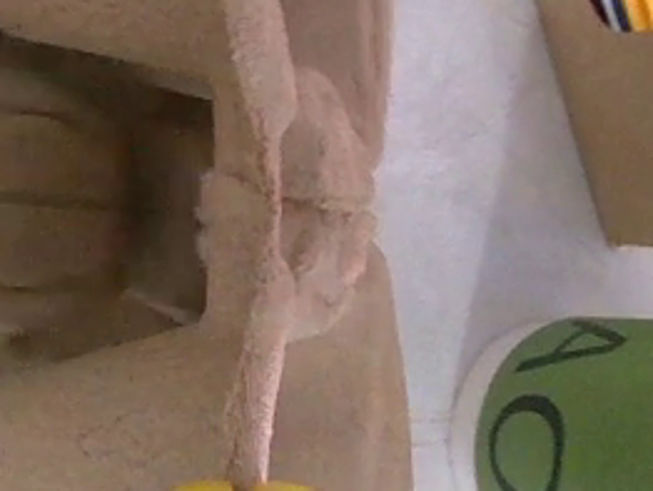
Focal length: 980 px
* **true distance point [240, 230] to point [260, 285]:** 0.7 cm
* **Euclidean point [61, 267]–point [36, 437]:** 4.4 cm
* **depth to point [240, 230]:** 10.9 cm
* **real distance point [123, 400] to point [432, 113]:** 16.5 cm
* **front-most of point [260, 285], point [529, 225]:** point [260, 285]
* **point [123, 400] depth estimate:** 11.2 cm
